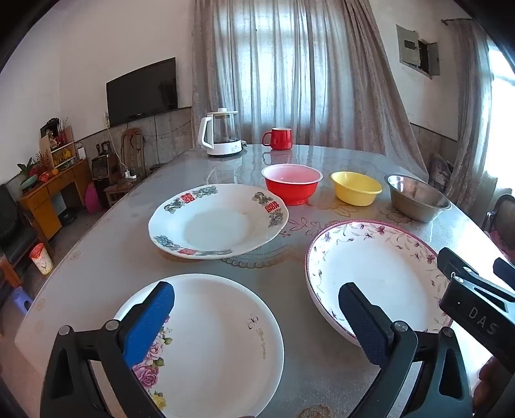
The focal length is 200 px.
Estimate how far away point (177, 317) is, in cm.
16.6
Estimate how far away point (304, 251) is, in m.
0.257
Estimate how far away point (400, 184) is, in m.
0.363
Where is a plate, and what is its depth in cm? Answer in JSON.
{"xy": [213, 221], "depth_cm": 30.7}
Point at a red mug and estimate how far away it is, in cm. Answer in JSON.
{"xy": [281, 141], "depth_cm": 72.5}
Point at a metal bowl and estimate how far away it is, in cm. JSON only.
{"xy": [405, 196], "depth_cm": 29.2}
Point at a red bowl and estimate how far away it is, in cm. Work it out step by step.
Position in the image: (303, 186)
Edge pixels: (266, 184), (317, 184)
Size in pixels = 317 - 266 = 51 px
Physical size ≈ 9.1 cm
Distance from the camera = focal length * physical size / size in pixels = 200 * 9.1 / 51 = 35.7 cm
